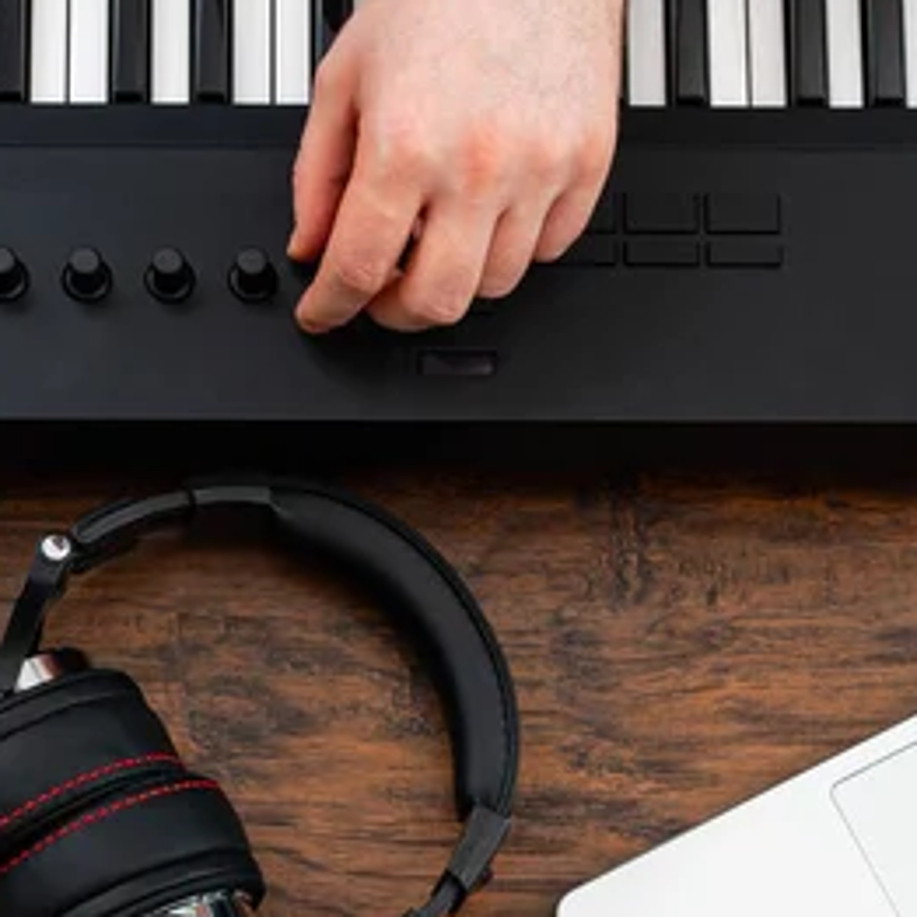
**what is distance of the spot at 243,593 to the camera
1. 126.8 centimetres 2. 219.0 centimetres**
1

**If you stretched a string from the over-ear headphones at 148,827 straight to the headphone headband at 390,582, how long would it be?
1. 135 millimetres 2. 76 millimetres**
1

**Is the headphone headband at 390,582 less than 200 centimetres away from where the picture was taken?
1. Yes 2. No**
1

